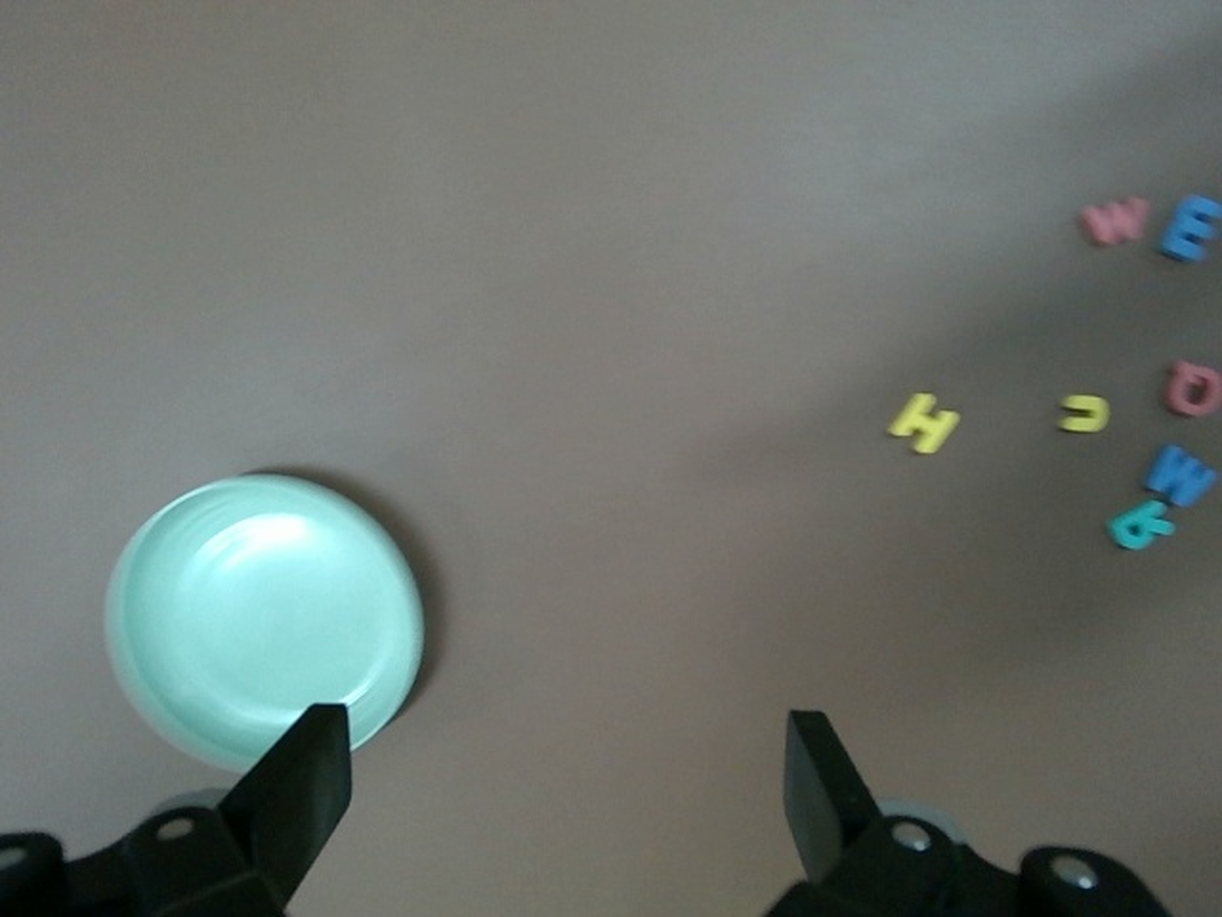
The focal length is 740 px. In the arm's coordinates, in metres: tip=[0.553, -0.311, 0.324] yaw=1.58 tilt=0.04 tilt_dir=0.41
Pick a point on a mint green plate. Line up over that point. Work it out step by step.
Mint green plate: at (260, 600)
Where the gripper would land: (595, 500)
Gap right in the picture: about -0.228 m
Gap up in the picture: about -0.064 m
Picture right, in the arm's axes = (cos(yaw), sin(yaw)) = (cos(1.58), sin(1.58)) = (-0.009, 1.000)
Picture up, in the arm's axes = (-sin(yaw), cos(yaw)) = (-1.000, -0.009)
Move = gap right * picture right + gap up * picture up = -0.228 * (-0.009, 1.000) + (-0.064) * (-1.000, -0.009) = (0.066, -0.227) m
Goal = tip + move = (0.553, -0.311) + (0.066, -0.227) = (0.619, -0.538) m
Distance to move = sqrt(0.066^2 + (-0.227)^2) = 0.236 m
Lined up already (within 0.02 m)? 0.236 >= 0.02, so no
